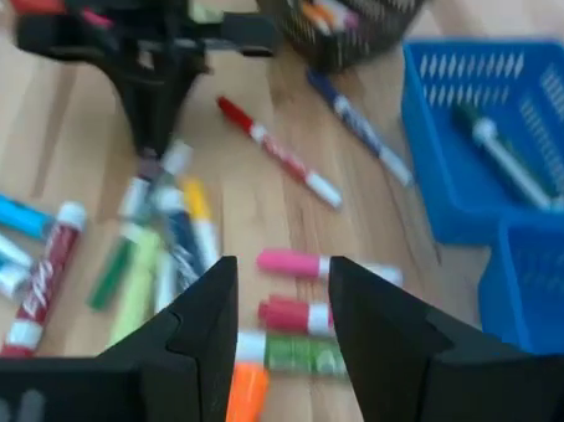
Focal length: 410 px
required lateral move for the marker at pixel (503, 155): right
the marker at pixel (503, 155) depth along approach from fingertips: 0.182 m
